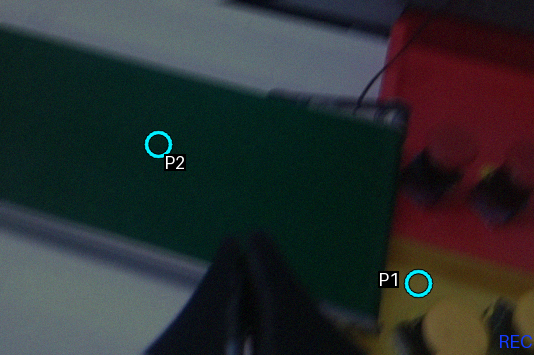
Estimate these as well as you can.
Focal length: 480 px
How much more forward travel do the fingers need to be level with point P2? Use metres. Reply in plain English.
That'd be 0.233 meters.
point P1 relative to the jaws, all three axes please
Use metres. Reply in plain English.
Point P1 is 0.133 meters to the right, 0.163 meters down and 0.214 meters forward.
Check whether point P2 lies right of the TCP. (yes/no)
No
